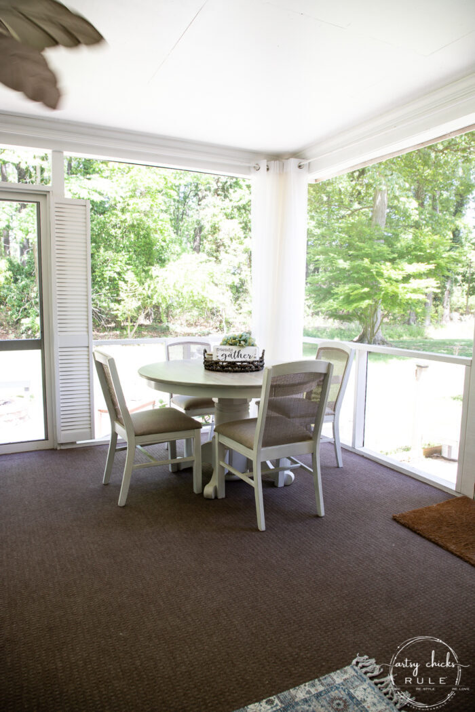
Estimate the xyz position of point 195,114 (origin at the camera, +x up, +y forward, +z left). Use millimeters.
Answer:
(1778, 3457, 313)

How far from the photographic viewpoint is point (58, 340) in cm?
377

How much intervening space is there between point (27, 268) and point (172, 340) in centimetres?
130

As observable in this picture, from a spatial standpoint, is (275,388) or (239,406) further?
(239,406)

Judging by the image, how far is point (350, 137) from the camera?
3758 millimetres

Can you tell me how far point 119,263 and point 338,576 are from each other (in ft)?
20.6

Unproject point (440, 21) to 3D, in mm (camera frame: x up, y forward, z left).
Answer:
(1566, 2193, -950)

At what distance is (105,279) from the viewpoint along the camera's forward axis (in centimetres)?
738

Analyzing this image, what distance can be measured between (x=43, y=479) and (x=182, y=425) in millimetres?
1136

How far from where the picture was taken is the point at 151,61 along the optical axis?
2658mm

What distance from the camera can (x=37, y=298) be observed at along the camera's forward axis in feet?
12.5

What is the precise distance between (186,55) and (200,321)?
539 cm

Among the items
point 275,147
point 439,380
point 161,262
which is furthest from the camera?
point 161,262

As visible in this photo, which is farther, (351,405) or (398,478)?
(351,405)

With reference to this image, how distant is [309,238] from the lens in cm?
514

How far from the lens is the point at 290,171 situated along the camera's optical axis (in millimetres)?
4219

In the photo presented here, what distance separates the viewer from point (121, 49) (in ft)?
8.29

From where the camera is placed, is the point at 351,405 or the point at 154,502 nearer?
the point at 154,502

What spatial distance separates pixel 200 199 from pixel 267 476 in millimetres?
5760

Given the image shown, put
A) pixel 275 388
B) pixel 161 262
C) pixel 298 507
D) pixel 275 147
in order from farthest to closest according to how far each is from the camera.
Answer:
pixel 161 262 → pixel 275 147 → pixel 298 507 → pixel 275 388

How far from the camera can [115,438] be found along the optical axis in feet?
10.1

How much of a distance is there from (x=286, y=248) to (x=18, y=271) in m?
2.26

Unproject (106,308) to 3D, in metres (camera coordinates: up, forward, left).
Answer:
(0.75, 7.44, 2.07)
